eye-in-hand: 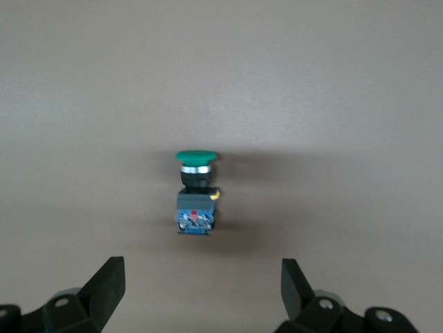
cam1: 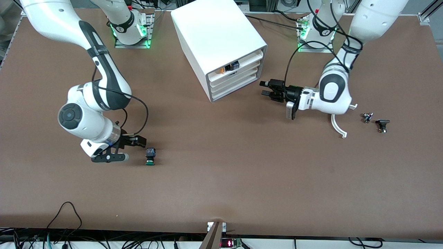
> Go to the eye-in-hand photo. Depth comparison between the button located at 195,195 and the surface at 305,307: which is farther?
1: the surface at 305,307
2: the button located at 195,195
2
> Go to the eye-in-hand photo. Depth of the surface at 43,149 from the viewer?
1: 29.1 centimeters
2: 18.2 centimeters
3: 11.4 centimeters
1
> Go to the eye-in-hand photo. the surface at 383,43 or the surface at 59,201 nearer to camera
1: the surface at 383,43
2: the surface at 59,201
1
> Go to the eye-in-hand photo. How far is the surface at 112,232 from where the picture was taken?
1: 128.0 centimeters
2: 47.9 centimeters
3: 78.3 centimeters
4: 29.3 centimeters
4
